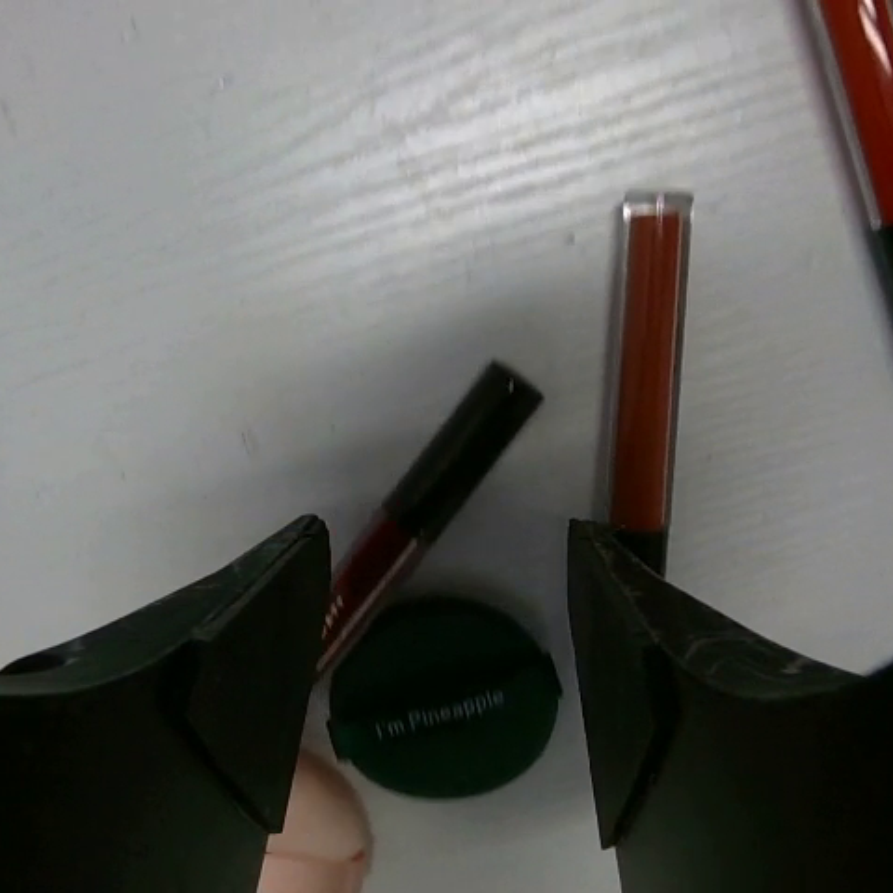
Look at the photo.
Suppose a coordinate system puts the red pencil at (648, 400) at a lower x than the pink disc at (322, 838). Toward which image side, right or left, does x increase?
left
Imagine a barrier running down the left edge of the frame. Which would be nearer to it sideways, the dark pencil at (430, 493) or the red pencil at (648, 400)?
the dark pencil
